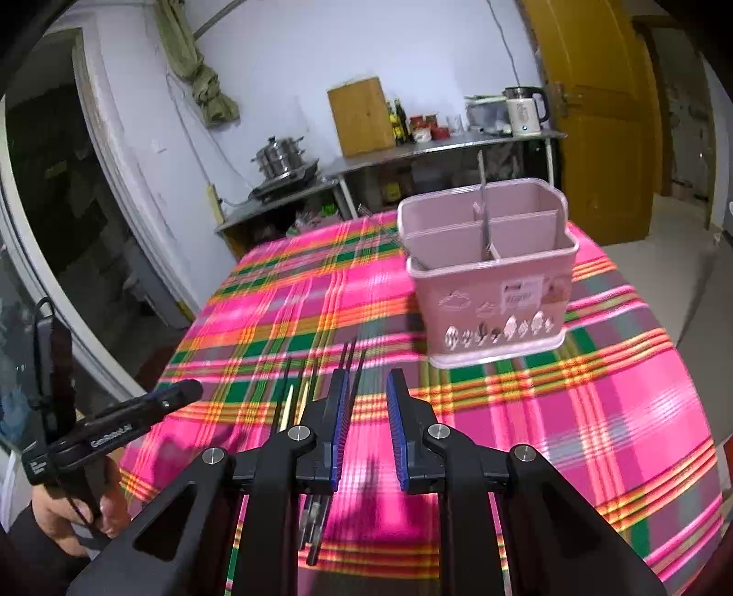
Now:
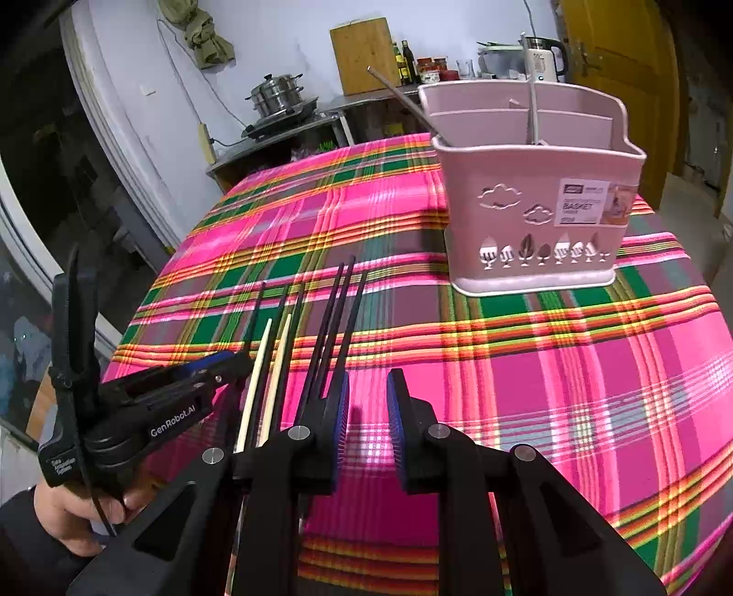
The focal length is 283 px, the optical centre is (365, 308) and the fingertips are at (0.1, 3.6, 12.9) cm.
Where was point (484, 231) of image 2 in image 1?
[447, 324]
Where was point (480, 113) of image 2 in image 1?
[443, 232]
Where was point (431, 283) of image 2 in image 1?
[414, 359]
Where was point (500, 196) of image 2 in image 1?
[455, 302]
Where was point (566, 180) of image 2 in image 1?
[507, 283]
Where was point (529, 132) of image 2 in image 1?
[486, 237]
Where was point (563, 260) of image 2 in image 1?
[513, 335]
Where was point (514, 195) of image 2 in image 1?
[465, 300]
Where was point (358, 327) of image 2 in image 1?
[359, 392]
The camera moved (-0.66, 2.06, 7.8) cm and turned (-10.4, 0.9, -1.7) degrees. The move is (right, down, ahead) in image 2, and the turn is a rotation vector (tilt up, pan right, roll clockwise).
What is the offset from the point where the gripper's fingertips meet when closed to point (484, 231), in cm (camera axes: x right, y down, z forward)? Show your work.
Match in image 1: (447, 324)
Lens distortion: too large to triangulate
Depth ≈ 16.0 cm
Right of the camera ≈ 7.4 cm
Down from the camera ≈ -4.8 cm
From the fingertips = (right, down, depth) - fingertips = (7.4, -4.8, 16.0) - (0.1, 3.6, 12.9) = (7.3, -8.4, 3.1) cm
Between the fingers? no
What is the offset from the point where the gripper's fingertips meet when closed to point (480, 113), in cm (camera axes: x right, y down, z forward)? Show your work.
Match in image 1: (443, 232)
Lens distortion: too large to triangulate
Depth ≈ 13.8 cm
Right of the camera ≈ 7.4 cm
Down from the camera ≈ -12.5 cm
From the fingertips = (right, down, depth) - fingertips = (7.4, -12.5, 13.8) - (0.1, 3.6, 12.9) = (7.3, -16.1, 0.9) cm
Between the fingers? no
